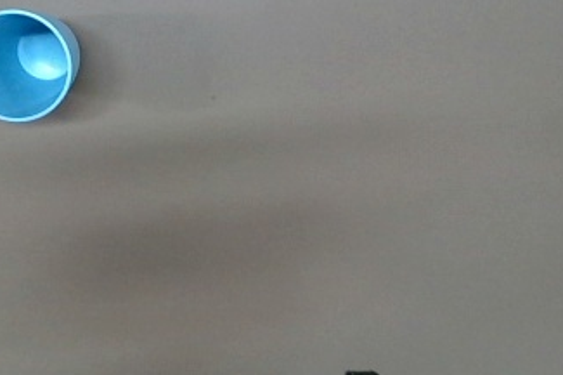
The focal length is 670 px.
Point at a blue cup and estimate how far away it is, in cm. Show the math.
Location: (18, 56)
Edges: (19, 9), (19, 120)
Size in pixels = 120 − 9 = 111 px
Actual size ≈ 8.6 cm
Distance = focal length × actual size / size in pixels = 670 × 8.6 / 111 = 51.9 cm
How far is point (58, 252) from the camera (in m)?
0.618
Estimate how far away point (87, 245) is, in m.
0.617
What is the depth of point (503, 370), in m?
0.649
